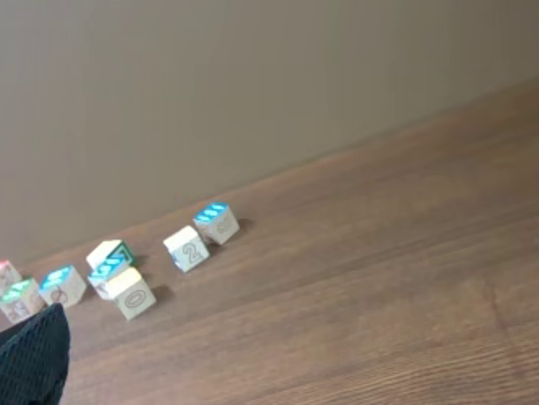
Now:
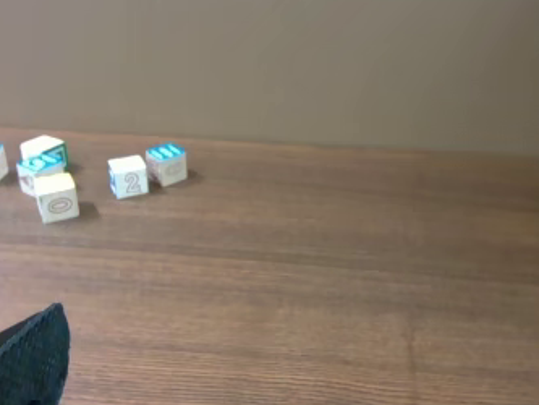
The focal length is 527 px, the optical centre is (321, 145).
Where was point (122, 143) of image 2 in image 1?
[175, 219]
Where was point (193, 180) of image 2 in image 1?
[246, 228]
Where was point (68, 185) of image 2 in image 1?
[136, 278]
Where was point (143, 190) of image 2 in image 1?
[204, 255]
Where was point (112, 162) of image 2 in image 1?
[167, 242]
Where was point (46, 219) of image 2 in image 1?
[129, 316]
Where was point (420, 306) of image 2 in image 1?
[492, 262]
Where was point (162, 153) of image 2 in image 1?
[208, 214]
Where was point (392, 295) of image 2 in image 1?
[462, 262]
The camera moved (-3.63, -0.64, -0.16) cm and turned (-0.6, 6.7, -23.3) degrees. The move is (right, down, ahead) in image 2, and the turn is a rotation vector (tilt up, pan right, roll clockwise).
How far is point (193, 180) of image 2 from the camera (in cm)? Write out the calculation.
Match in image 1: (246, 228)
Lens distortion: small
With the camera's turn undone = (246, 228) rotated by (0.6, -6.7, 23.3) degrees = (157, 175)
Shift in x = 157 - 193 = -36 px
Pixels from centre = 157 - 321 = -164 px
Depth = (focal length * move right - pixels from centre * move ahead) / shift = (527 * (-3.63) - (-164) * (-0.16)) / (-36) = (-1913.01 - 26.24) / (-36) = -1939.25 / (-36) = 53.9 cm
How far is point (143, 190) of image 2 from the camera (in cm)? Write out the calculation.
Match in image 1: (204, 255)
Lens distortion: small
With the camera's turn undone = (204, 255) rotated by (0.6, -6.7, 23.3) degrees = (105, 184)
Shift in x = 105 - 143 = -38 px
Pixels from centre = 105 - 321 = -216 px
Depth = (focal length * move right - pixels from centre * move ahead) / shift = (527 * (-3.63) - (-216) * (-0.16)) / (-38) = (-1913.01 - 34.56) / (-38) = -1947.57 / (-38) = 51.3 cm
